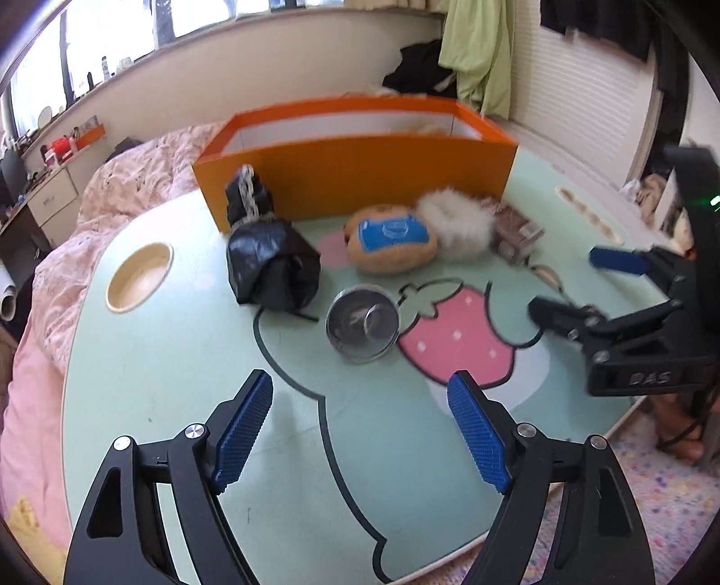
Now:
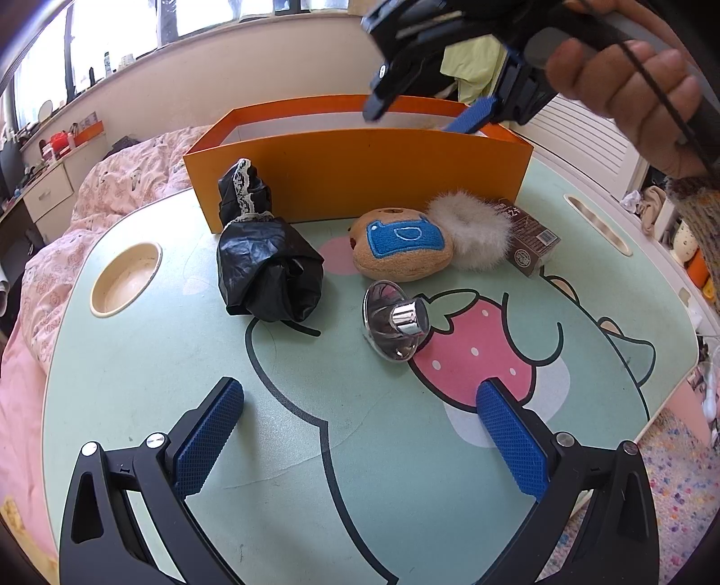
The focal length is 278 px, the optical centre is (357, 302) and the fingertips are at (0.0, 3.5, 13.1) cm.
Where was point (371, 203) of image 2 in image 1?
[365, 201]
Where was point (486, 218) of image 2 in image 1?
[469, 213]
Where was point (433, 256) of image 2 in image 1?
[418, 250]
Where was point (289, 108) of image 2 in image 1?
[287, 111]
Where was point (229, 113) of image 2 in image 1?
[231, 119]
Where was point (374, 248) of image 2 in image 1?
[365, 244]
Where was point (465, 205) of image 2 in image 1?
[450, 202]
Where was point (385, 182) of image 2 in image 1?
[377, 183]
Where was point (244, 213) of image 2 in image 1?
[249, 216]
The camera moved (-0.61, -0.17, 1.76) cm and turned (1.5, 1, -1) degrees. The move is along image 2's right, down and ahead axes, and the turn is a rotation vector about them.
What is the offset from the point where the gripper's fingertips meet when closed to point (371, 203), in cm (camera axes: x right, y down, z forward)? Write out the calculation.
In image 1: (365, 201)
Lens distortion: small
Corrected for the turn = (365, 201) rotated by (-1.5, -1, 1) degrees = (362, 209)
Parallax in x = 362 - 371 = -9 px, too small to triangulate
Depth by eye: about 17.8 cm
Right of the camera: about 0.9 cm
Down from the camera: about -6.6 cm
Offset = (right, down, depth) - fingertips = (0.9, -6.6, 17.8) - (0.0, 3.5, 13.1) = (0.9, -10.1, 4.7) cm
Is that point where the fingertips would close? no
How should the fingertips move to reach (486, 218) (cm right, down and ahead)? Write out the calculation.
In image 1: (469, 213)
Lens distortion: too large to triangulate
Depth by eye: about 15.0 cm
Right of the camera: about 7.8 cm
Down from the camera: about -5.1 cm
Offset = (right, down, depth) - fingertips = (7.8, -5.1, 15.0) - (0.0, 3.5, 13.1) = (7.8, -8.6, 1.9) cm
Is that point where the fingertips would close? no
